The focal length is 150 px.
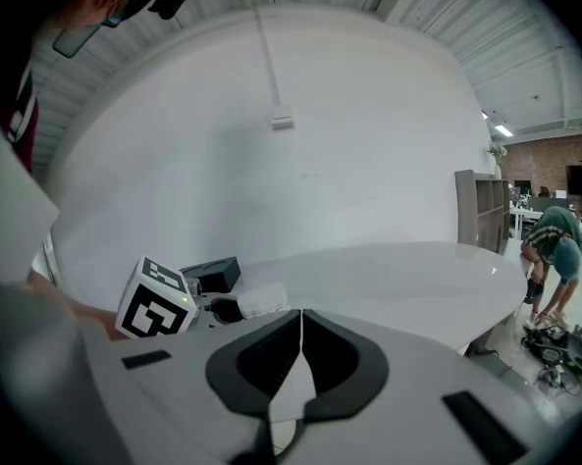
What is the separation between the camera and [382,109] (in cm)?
53.0

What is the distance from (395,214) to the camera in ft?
1.980

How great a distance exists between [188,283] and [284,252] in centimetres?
46.5

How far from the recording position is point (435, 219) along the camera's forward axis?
613 mm

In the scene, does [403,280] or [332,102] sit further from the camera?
[332,102]

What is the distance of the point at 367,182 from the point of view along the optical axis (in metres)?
0.582

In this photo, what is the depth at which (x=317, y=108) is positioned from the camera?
531 mm

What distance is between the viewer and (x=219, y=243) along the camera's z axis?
23.73 inches

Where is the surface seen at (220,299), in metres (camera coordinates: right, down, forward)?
(-0.108, 0.102, 0.205)

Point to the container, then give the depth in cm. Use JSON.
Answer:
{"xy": [263, 299], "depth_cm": 20.3}

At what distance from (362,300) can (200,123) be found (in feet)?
2.873

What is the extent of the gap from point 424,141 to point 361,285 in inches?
34.24

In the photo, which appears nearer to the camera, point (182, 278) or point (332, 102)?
point (182, 278)

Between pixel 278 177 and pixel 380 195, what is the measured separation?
45.5cm

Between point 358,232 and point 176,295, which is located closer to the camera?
point 176,295

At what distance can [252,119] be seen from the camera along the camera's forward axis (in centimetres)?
53.3

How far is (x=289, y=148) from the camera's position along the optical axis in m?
0.557

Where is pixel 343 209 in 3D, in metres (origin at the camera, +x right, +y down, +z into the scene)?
(0.218, -0.098, 0.596)
